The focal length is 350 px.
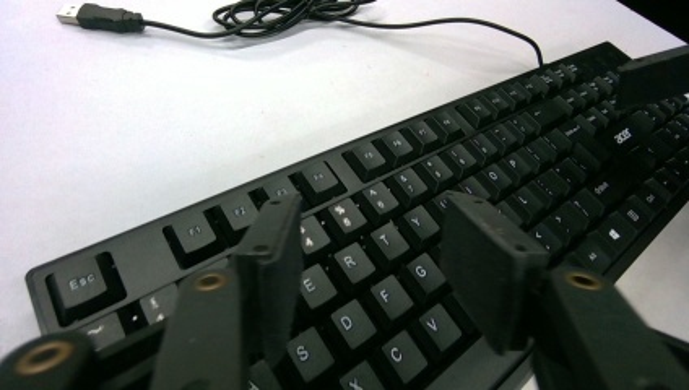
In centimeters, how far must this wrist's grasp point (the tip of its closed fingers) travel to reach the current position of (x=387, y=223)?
4.7

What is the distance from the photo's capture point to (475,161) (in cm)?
18.6

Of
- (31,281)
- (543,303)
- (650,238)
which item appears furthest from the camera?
(650,238)

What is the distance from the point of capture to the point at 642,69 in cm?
18.2

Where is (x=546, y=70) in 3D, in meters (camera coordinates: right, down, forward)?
(0.148, -0.091, 0.256)

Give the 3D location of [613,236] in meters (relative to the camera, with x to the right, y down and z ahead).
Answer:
(0.139, 0.021, 0.181)

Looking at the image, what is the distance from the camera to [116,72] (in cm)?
19.9

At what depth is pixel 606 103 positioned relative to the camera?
25.1 cm

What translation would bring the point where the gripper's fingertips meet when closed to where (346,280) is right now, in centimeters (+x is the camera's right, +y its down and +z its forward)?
(-0.9, 2.6, 2.4)

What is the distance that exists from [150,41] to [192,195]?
0.121 meters

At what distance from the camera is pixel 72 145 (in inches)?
6.58

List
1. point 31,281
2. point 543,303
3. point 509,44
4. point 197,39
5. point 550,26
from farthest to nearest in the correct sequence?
point 550,26 > point 509,44 > point 197,39 > point 31,281 > point 543,303

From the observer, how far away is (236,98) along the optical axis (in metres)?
0.207

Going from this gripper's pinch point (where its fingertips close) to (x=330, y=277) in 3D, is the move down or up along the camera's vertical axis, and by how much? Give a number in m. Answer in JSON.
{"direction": "down", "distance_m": 0.025}

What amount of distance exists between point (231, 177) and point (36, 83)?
0.381 feet

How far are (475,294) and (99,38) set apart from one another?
0.250m

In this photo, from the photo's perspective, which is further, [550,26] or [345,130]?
[550,26]

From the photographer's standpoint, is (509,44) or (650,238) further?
(509,44)

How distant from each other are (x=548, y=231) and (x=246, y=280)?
0.158 m

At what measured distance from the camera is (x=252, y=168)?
0.181 meters

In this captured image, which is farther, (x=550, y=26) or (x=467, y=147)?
(x=550, y=26)

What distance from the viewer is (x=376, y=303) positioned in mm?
135

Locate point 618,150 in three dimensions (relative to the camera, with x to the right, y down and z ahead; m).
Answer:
(0.179, -0.029, 0.228)

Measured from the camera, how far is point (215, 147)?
184 mm

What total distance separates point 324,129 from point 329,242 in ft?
0.289

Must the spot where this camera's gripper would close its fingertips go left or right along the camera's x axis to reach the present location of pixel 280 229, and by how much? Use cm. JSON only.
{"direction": "left", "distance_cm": 2.4}

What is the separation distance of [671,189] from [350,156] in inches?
7.97
